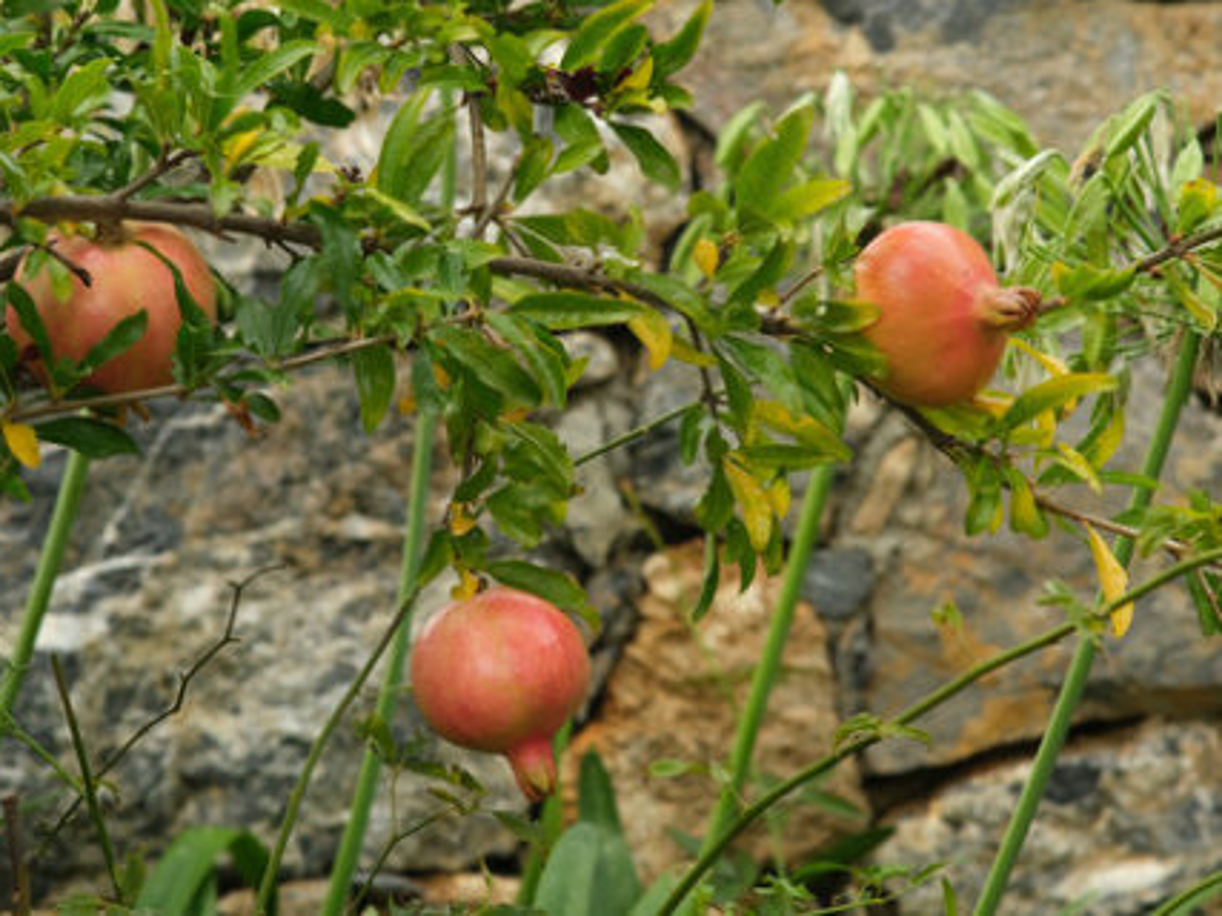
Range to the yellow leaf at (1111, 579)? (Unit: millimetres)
Roughly 1131 mm from the viewpoint.
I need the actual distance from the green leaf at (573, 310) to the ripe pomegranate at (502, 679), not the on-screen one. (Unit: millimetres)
My estimate is 172 mm.
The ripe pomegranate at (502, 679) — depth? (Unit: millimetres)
The camera is 1089 mm from the ripe pomegranate at (502, 679).
